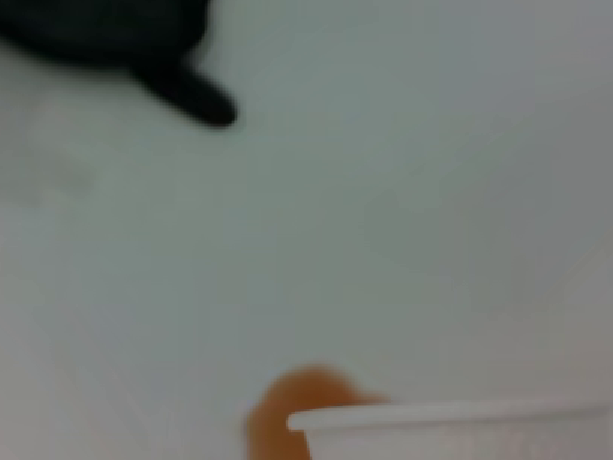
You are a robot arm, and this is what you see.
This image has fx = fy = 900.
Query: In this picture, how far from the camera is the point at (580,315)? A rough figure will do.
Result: 27 cm
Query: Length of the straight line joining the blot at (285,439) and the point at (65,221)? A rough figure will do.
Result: 10 cm
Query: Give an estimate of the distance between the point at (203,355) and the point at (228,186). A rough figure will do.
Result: 6 cm
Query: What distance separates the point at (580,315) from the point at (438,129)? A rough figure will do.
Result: 7 cm
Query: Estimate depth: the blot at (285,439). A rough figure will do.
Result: 26 cm
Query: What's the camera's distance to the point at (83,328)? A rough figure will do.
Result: 27 cm
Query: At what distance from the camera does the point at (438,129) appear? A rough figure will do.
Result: 30 cm
